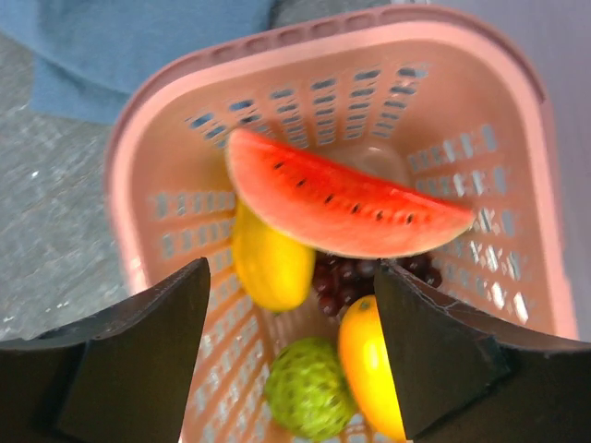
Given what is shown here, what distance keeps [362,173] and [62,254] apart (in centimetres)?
31.1

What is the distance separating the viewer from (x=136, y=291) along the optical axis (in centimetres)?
17.1

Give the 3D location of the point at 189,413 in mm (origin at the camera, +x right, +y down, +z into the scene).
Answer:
(-56, 102, 190)

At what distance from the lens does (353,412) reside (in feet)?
0.864

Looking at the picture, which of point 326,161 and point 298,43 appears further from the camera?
point 326,161

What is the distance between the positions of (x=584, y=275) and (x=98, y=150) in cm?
45.5

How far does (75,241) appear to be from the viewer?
351 millimetres

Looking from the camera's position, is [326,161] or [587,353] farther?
[326,161]

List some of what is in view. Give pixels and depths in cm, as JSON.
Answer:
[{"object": "bumpy green fruit", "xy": [307, 389], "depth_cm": 26.0}, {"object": "pink basket", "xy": [305, 65], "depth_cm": 15.8}, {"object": "watermelon wedge", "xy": [342, 204], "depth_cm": 21.7}, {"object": "yellow oblong fruit", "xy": [269, 263], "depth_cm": 26.7}, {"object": "orange fruit", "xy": [368, 365], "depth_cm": 23.5}]

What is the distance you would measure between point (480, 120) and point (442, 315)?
0.121 meters

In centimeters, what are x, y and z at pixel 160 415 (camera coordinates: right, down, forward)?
(-3.7, 5.2, 9.6)

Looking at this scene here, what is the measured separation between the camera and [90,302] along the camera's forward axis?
0.354 m

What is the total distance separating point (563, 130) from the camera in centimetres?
30.5

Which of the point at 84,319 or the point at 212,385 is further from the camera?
the point at 212,385

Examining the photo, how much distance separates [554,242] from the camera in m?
0.153

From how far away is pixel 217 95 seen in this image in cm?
16.8

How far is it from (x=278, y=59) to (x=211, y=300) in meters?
0.154

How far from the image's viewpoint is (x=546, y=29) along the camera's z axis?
0.993 ft
